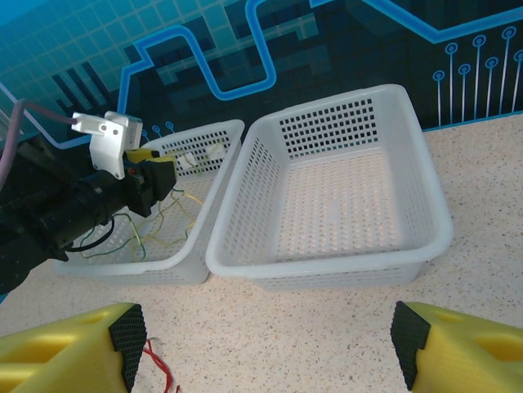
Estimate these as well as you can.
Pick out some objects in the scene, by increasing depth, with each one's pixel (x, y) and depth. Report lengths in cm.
- red wire: [160, 363]; 41.4 cm
- white plastic basket: [341, 189]; 52.4 cm
- white plastic basket: [176, 240]; 58.6 cm

